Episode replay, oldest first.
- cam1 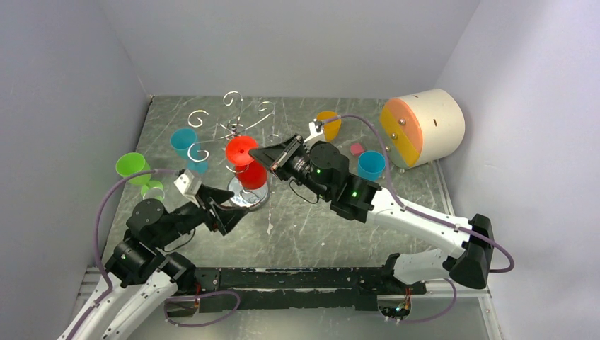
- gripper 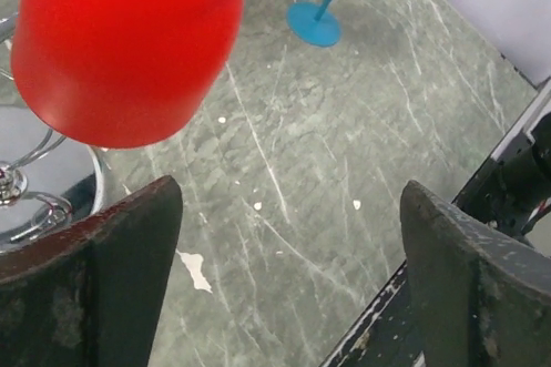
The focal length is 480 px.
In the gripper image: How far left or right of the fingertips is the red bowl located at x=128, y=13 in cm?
left 5.2 cm
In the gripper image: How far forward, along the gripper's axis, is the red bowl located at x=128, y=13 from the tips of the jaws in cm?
4.2 cm
